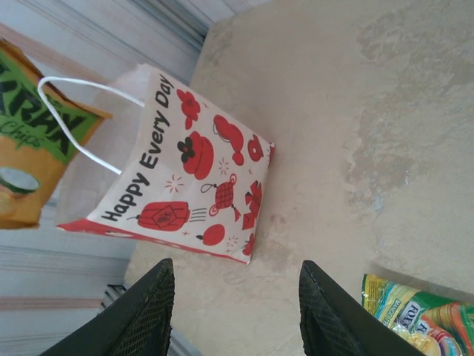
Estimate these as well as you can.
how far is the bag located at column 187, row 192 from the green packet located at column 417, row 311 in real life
10.4 inches

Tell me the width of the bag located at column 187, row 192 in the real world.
9.8 inches

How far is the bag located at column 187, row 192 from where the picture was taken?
13.4 inches

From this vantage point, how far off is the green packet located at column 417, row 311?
11.0 inches

